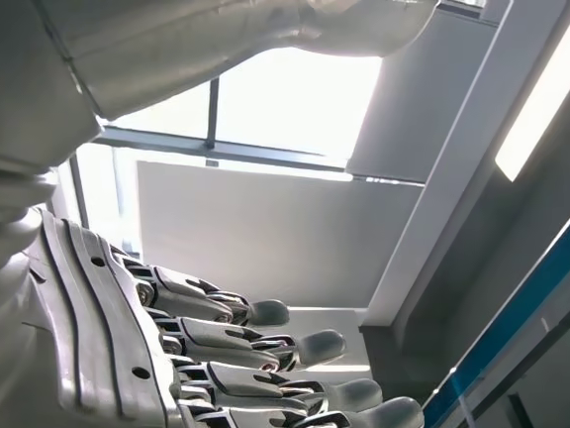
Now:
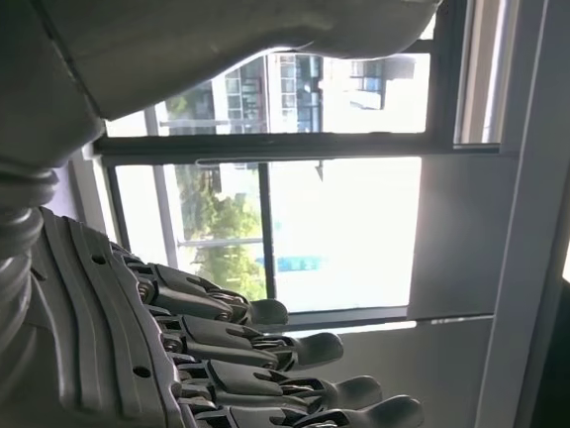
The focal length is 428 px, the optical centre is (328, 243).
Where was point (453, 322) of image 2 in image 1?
[386, 185]
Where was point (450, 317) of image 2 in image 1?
[384, 179]
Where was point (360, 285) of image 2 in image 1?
[304, 131]
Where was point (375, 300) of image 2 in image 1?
[316, 149]
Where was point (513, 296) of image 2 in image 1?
[446, 171]
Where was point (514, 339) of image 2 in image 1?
[435, 210]
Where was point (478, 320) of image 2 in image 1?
[408, 187]
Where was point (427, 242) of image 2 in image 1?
[380, 100]
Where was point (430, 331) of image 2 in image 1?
[363, 189]
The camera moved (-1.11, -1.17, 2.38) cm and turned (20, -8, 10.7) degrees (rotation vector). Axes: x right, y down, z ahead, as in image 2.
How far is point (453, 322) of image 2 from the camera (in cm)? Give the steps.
Match in image 1: (386, 185)
Lens distortion: small
Corrected for the turn = (386, 185) rotated by (-20, 8, -10.7) degrees = (452, 320)
Shift in y = 320 - 322 = -2 px, too small to triangulate
Depth by eye: about 254.5 cm
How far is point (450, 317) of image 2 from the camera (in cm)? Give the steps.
Match in image 1: (384, 179)
Lens distortion: small
Corrected for the turn = (384, 179) rotated by (-20, 8, -10.7) degrees = (448, 314)
Shift in y = 314 - 317 = -3 px, too small to triangulate
Depth by eye: about 253.4 cm
